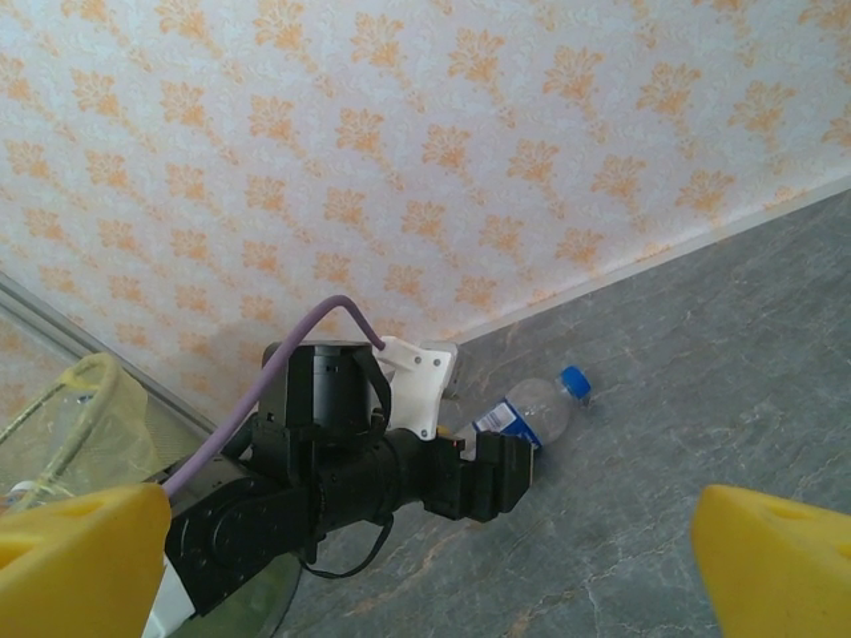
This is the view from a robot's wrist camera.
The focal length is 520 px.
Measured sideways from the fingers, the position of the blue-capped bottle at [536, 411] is 3.8 in right.
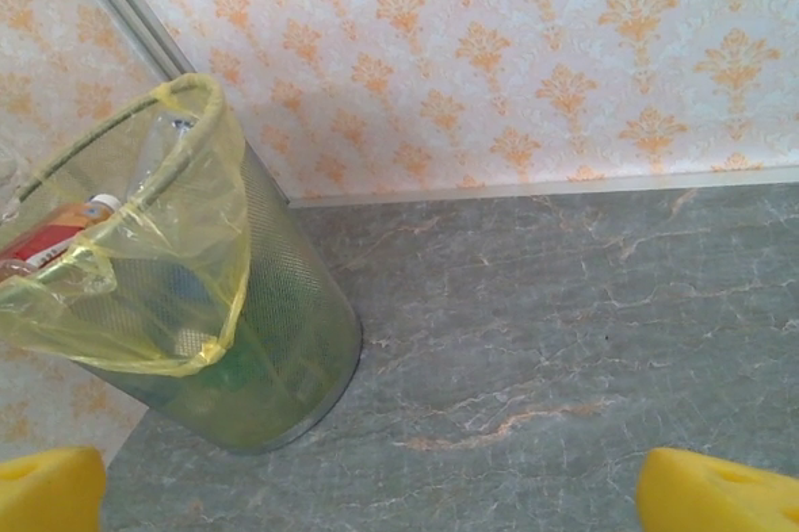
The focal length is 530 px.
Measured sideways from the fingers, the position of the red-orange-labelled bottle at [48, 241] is 9.2 in left.
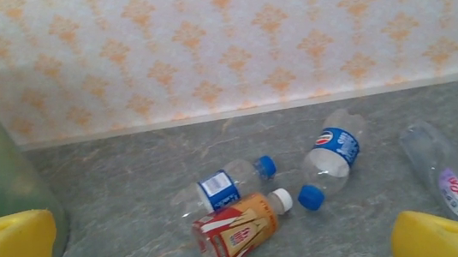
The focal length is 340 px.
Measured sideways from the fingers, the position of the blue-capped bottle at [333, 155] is 5.7 in right.
